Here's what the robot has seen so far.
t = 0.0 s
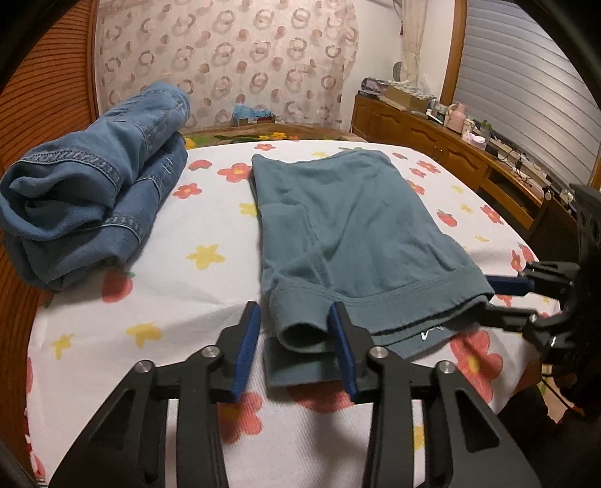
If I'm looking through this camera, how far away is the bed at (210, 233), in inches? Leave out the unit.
7.6
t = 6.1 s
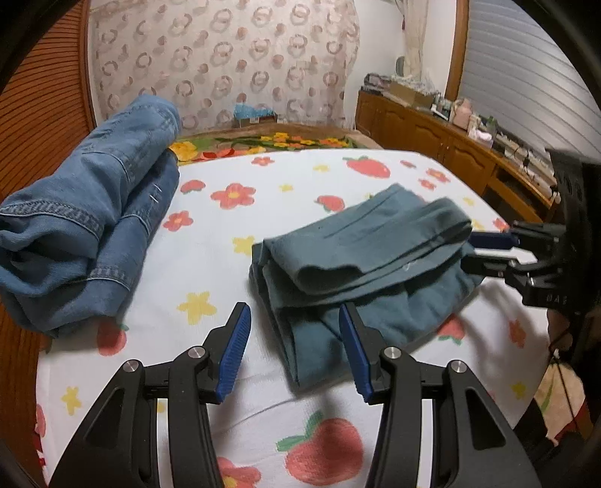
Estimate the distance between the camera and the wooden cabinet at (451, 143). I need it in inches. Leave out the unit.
42.3
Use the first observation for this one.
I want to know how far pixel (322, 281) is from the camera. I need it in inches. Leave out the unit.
6.1
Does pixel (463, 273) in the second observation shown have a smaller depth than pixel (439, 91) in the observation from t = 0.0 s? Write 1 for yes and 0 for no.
1
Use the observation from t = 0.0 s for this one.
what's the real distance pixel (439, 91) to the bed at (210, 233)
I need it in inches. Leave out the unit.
84.3
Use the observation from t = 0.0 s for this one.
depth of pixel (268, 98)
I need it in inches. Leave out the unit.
63.2
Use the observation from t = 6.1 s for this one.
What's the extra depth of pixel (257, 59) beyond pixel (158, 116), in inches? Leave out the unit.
43.3
